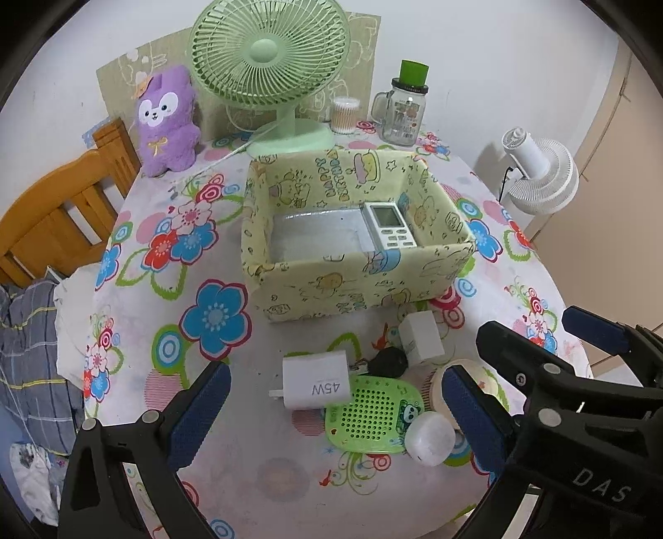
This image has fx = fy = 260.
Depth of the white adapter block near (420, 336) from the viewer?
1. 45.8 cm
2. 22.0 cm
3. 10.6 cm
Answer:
2. 22.0 cm
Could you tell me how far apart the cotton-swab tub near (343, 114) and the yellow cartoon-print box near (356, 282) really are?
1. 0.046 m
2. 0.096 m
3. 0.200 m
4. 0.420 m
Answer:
4. 0.420 m
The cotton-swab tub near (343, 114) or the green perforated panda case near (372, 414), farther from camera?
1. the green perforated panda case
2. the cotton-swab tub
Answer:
2. the cotton-swab tub
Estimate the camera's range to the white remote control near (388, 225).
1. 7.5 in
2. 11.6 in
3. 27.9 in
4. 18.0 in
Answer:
2. 11.6 in
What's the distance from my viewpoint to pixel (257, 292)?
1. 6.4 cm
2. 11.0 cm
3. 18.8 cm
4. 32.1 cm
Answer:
3. 18.8 cm
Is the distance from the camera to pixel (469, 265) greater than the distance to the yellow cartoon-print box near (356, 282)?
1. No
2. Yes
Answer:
2. Yes
